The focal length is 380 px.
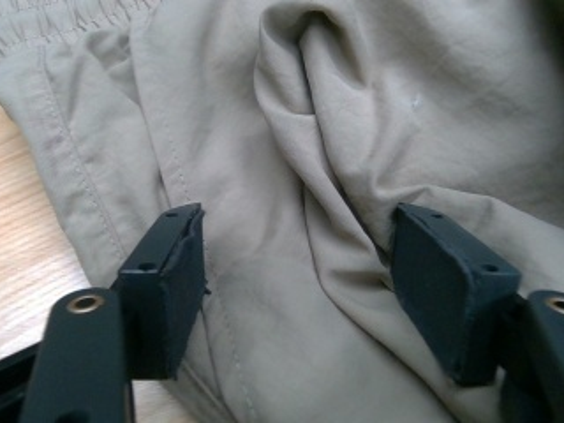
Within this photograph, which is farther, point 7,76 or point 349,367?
point 7,76

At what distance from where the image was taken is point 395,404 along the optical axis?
3.33 inches

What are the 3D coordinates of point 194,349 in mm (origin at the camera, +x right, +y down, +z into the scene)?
(-20, 32, 86)

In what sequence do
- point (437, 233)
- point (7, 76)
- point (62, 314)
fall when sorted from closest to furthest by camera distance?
point (62, 314), point (437, 233), point (7, 76)

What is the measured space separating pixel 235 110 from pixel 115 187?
4.6 cm

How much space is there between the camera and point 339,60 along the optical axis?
0.12 m

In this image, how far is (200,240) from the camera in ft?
0.29

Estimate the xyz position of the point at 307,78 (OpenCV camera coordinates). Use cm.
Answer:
(0.8, -4.1, 11.7)

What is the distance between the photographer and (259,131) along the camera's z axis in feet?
0.40

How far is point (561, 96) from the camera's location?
4.11 inches

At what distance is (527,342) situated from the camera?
2.45 inches

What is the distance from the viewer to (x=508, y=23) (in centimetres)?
11.4

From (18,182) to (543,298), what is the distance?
14.5 centimetres

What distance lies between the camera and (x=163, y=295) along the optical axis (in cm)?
6.7

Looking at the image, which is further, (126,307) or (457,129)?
(457,129)

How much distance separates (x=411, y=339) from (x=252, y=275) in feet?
0.13

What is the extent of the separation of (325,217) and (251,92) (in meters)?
0.05

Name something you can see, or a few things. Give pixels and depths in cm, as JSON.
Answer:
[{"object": "elastic waistband", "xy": [64, 18], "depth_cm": 14.9}]
